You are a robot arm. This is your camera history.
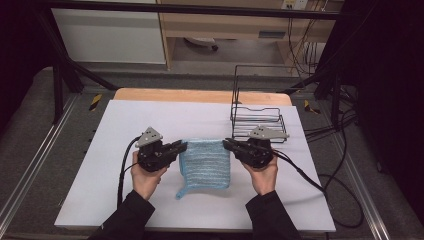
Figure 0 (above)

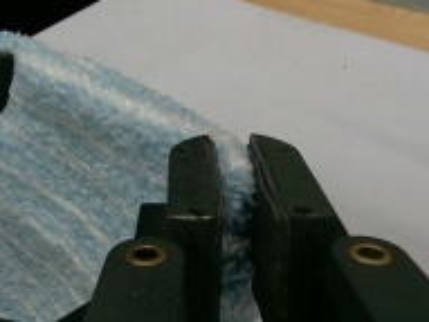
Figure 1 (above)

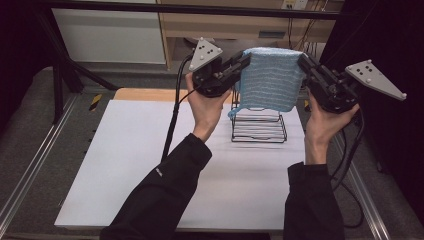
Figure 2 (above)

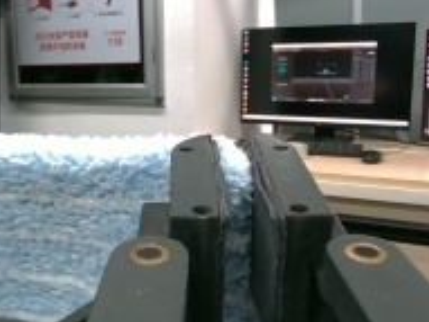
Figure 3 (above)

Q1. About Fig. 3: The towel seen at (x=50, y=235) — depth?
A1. 0.144 m

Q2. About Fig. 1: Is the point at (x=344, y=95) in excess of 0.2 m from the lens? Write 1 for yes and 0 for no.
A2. 1

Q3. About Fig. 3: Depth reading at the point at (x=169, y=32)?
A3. 1.498 m

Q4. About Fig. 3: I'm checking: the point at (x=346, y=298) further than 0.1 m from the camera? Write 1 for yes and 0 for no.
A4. 0

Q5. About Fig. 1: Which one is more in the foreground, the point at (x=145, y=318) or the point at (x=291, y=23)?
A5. the point at (x=145, y=318)

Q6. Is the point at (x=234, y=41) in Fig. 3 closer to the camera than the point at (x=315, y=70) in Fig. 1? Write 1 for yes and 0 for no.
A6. 0

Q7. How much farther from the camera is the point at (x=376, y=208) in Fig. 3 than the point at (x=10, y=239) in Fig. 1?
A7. 1.195 m

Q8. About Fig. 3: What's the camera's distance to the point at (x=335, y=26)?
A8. 1.724 m

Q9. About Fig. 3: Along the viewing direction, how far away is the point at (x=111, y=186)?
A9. 0.131 m

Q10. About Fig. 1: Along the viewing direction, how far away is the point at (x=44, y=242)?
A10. 0.159 m

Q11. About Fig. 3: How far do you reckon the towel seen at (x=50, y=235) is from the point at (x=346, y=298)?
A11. 0.102 m

